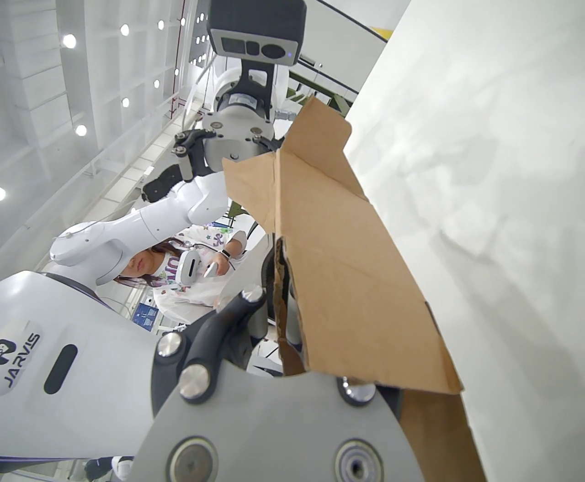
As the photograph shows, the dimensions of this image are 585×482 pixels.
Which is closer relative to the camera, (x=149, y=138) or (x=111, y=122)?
(x=111, y=122)

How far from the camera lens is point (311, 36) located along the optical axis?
1210 millimetres

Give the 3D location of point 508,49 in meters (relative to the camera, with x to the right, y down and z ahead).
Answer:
(0.222, -0.178, 0.194)

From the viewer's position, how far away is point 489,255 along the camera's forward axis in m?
0.181

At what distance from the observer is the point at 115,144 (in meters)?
4.818

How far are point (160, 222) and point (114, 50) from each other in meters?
5.778

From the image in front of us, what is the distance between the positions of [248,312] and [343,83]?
154.7 centimetres

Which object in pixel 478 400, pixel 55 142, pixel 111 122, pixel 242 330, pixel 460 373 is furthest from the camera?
pixel 111 122

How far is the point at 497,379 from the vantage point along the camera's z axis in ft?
0.490

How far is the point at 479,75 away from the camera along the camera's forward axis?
223 mm

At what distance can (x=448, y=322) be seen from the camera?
0.654 ft

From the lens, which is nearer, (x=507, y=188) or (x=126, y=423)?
(x=507, y=188)

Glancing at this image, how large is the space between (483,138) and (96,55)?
5905 mm

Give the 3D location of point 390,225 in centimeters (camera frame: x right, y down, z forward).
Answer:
(14.2, -0.2, 30.5)

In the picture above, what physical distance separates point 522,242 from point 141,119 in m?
6.984

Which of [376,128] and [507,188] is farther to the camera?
[376,128]

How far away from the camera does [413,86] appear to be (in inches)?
12.69

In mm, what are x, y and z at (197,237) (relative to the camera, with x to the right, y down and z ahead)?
(-412, 46, 978)

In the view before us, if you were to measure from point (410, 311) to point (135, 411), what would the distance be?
0.483 metres

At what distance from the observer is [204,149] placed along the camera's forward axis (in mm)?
205

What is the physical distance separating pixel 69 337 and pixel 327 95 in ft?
3.527

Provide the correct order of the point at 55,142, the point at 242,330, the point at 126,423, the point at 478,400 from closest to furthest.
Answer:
the point at 242,330, the point at 478,400, the point at 126,423, the point at 55,142

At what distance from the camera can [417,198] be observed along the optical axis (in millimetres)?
272
